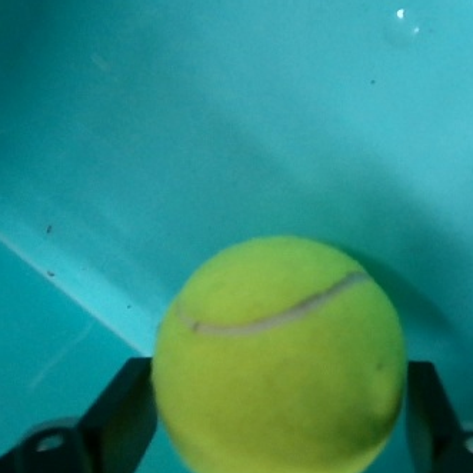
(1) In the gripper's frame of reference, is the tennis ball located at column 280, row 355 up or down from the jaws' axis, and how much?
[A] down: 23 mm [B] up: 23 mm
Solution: B
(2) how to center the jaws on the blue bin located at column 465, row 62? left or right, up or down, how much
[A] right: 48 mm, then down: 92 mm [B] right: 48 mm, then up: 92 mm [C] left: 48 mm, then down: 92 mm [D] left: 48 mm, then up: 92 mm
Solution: B
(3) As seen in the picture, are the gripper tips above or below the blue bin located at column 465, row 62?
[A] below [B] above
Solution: A
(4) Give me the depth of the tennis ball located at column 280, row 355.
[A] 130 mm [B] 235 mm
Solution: A
